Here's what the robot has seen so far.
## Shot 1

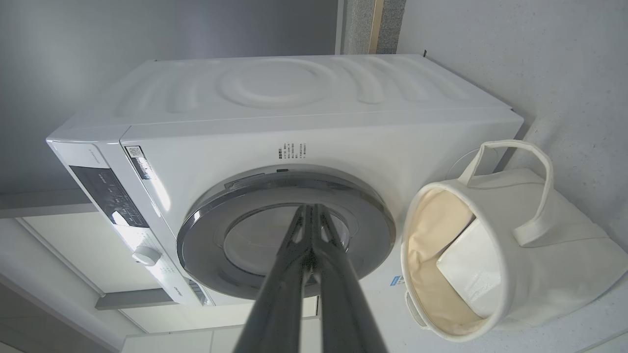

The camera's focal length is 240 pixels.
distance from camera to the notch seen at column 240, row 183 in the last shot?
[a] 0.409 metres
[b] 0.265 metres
a
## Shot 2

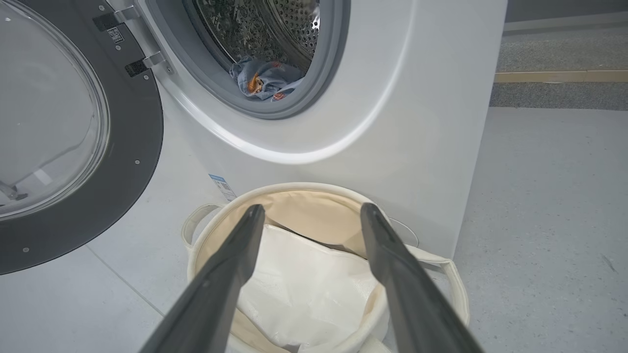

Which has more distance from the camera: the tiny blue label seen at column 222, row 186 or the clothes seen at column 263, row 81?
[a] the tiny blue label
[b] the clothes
a
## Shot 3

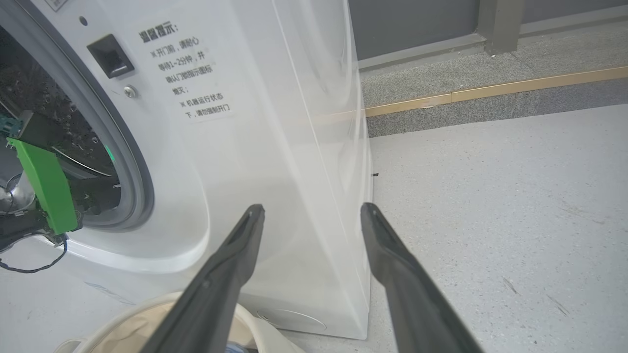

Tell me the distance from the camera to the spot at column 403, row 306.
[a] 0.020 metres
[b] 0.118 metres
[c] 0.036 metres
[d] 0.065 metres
d
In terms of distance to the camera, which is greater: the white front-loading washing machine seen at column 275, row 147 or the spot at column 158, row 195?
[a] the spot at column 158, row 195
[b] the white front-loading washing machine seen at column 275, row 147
a
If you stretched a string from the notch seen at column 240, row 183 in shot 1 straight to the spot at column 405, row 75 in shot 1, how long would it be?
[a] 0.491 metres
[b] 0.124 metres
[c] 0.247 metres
a
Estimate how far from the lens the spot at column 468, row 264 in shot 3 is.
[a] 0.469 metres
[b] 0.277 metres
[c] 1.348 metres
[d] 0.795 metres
a
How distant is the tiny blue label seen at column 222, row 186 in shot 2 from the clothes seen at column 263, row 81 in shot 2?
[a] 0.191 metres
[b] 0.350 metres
b
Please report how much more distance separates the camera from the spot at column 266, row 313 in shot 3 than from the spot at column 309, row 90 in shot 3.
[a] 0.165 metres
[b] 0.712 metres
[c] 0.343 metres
a
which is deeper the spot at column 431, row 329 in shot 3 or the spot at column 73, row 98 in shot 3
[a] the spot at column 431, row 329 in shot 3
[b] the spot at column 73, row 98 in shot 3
b
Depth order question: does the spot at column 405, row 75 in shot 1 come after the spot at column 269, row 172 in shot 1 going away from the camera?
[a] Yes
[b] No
a
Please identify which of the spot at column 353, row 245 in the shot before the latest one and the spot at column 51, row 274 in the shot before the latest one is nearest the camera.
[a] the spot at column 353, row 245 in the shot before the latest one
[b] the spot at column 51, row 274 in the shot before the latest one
a
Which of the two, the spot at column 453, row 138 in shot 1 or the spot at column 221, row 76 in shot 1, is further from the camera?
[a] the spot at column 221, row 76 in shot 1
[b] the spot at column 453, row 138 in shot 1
a
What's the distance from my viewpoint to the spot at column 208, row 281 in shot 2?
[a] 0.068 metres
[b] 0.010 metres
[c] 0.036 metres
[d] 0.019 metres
a
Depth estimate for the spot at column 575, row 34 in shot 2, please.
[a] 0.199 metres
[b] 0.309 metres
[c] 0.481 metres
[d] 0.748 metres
d
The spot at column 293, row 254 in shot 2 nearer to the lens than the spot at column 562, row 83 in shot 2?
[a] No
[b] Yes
b
